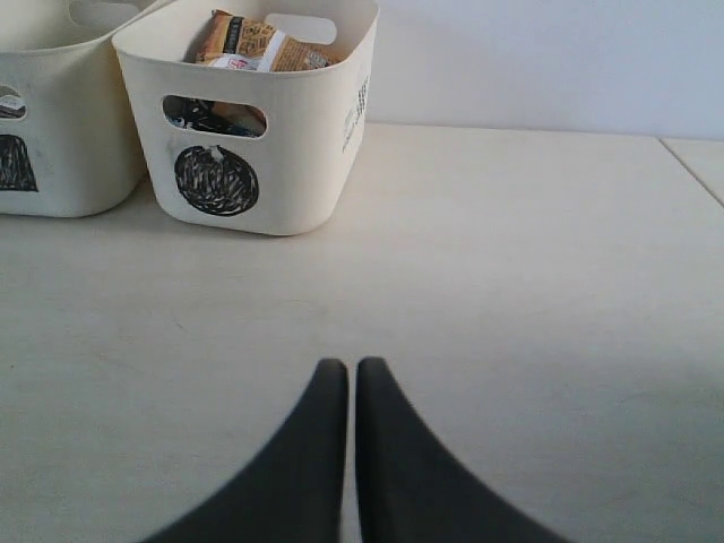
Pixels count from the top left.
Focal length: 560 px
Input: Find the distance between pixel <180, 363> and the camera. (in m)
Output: It's roughly 0.350 m from the lens.
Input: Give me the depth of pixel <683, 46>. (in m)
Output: I'd say 0.592 m.
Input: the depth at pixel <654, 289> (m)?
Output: It's about 0.429 m away.
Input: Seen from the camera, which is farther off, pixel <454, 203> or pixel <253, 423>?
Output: Pixel <454, 203>.
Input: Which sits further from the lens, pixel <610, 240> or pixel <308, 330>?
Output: The more distant is pixel <610, 240>.
